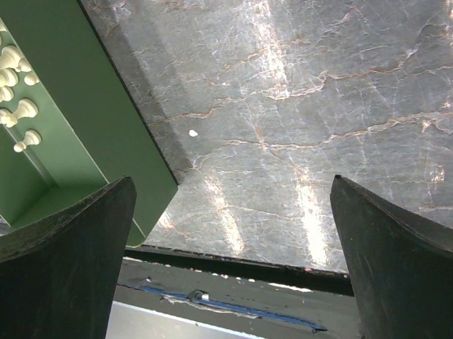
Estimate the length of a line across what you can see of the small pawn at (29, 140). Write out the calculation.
Physical size: about 2.8 cm
Endpoints: (18, 152), (37, 133)
Size in pixels = sqrt((37 - 18)^2 + (152 - 133)^2) = 27 px
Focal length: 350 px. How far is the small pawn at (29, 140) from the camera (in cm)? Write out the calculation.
Distance = focal length * physical size / size in pixels = 350 * 2.8 / 27 = 36.3 cm
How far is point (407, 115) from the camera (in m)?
0.20
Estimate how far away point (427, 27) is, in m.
0.17
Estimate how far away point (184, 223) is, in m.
0.35
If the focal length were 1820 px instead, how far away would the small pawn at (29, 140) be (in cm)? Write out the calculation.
Distance = focal length * physical size / size in pixels = 1820 * 2.8 / 27 = 188.7 cm
